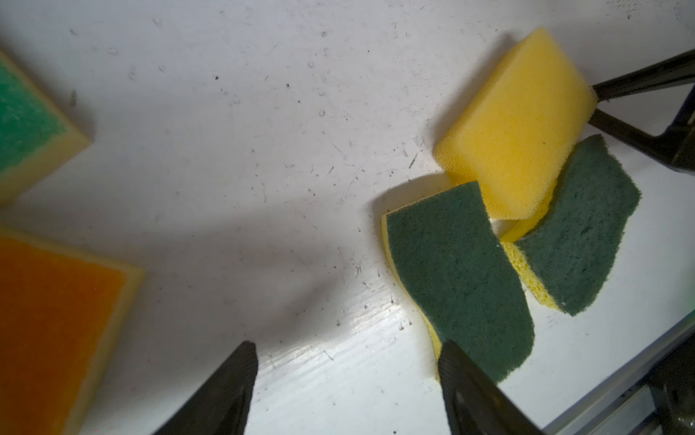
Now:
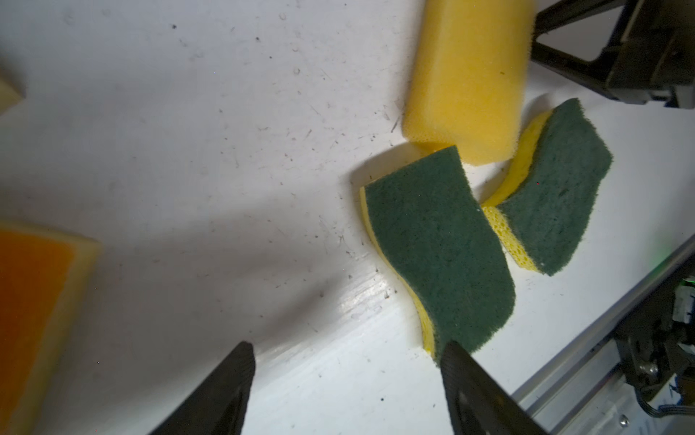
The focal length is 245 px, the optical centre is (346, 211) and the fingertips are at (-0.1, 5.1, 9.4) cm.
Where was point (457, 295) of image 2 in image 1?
[473, 329]
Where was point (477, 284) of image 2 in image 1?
[495, 320]
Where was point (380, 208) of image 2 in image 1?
[400, 237]
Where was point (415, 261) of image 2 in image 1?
[432, 292]
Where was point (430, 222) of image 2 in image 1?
[448, 254]
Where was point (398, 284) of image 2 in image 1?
[413, 316]
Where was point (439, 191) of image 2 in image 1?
[459, 225]
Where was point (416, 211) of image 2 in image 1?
[435, 242]
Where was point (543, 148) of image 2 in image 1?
[564, 185]
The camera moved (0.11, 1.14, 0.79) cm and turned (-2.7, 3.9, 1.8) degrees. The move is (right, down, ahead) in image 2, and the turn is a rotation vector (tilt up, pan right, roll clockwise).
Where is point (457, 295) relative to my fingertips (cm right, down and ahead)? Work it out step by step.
Same point in image 1: (473, 329)
Lens distortion: small, but non-square pixels can throw off triangulation
Estimated depth ≈ 14.2 cm
Right of the camera ≈ 6.5 cm
Down from the camera ≈ 4.5 cm
From the fingertips = (right, down, depth) - fingertips = (6.5, 4.5, 14.2) - (-0.1, 5.1, 9.4) = (6.6, -0.6, 4.8) cm
Between the fingers? no
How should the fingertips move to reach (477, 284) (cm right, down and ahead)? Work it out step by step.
Same point in image 1: (495, 320)
Lens distortion: small
Without the rotation = (495, 320) rotated by (2.7, -3.9, -1.8) degrees = (473, 298)
Shift in y = 298 - 284 = 14 px
Pixels from centre = 298 - 211 = 87 px
Depth = (focal length × move down - pixels from centre × move ahead) / shift = (245 × 1.14 - 87 × 0.79) / 14 = (279.3 - 68.73) / 14 = 210.57 / 14 = 15.0 cm
Right of the camera ≈ 8.1 cm
Down from the camera ≈ 4.1 cm
From the fingertips = (right, down, depth) - fingertips = (8.1, 4.1, 15.0) - (-0.1, 5.1, 9.4) = (8.2, -1.0, 5.6) cm
Between the fingers? no
